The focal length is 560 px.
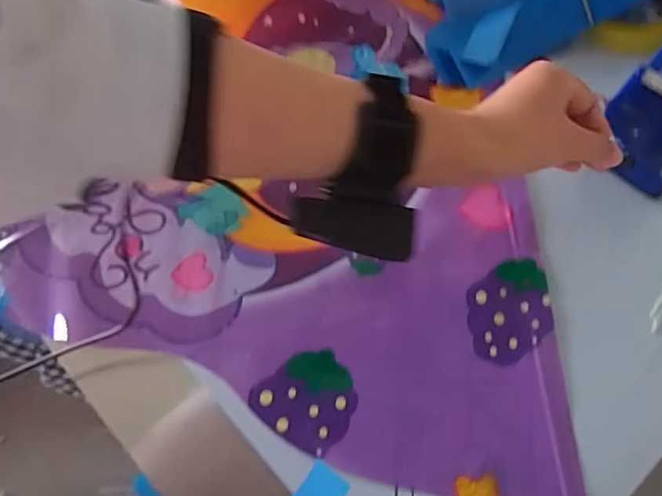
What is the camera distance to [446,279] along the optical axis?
421 millimetres

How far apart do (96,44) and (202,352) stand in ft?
0.78

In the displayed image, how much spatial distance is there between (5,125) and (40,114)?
12mm

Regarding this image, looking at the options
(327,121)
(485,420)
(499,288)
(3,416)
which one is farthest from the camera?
(3,416)

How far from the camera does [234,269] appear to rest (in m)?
0.46

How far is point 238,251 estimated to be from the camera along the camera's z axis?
1.542 feet

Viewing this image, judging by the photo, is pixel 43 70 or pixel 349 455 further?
pixel 349 455

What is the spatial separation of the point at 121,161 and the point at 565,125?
0.24 meters

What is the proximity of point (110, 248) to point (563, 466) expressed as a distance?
38.0 centimetres

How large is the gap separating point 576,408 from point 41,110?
0.35 m

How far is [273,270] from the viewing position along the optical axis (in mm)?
455

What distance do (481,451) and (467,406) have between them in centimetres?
3.2

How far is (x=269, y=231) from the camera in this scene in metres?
0.48

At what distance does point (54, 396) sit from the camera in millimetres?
959

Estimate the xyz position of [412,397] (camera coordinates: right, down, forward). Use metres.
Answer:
(0.058, 0.106, 0.386)

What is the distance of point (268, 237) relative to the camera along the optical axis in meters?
0.47

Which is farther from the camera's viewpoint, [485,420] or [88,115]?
[485,420]

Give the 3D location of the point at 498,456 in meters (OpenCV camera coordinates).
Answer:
(0.111, 0.139, 0.350)

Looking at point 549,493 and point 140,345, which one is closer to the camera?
point 549,493

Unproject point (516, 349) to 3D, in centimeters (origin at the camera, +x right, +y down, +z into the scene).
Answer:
(13.3, 7.3, 38.2)

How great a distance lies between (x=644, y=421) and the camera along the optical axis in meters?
0.35

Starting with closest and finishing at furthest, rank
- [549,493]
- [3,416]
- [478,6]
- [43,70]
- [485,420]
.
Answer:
[43,70]
[549,493]
[485,420]
[478,6]
[3,416]

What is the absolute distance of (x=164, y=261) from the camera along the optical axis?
0.47m
